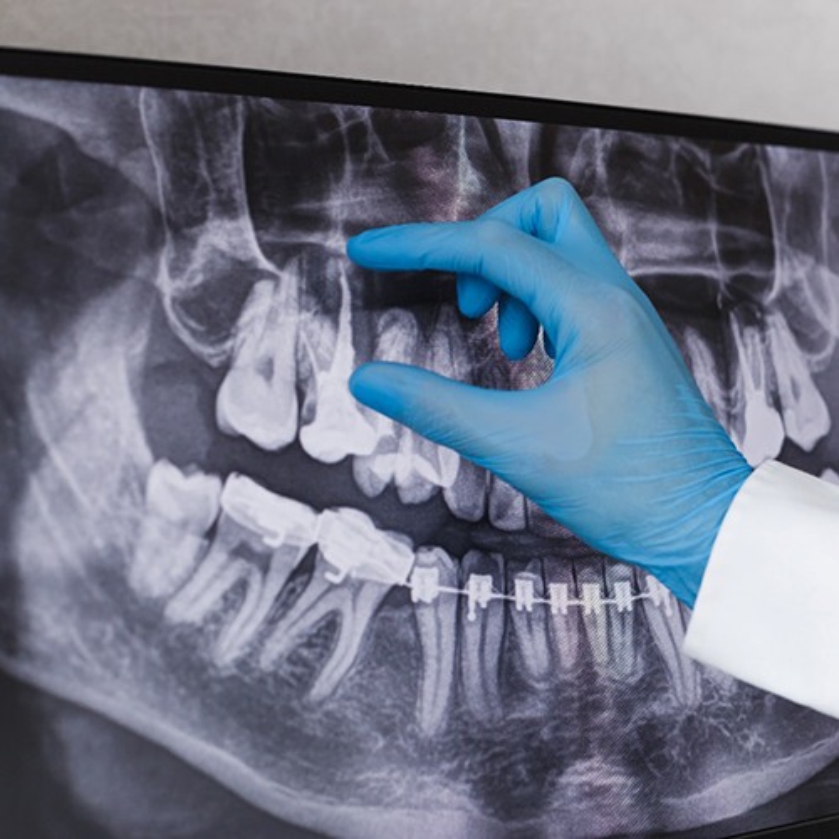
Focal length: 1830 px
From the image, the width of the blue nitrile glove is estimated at 0.087 m.
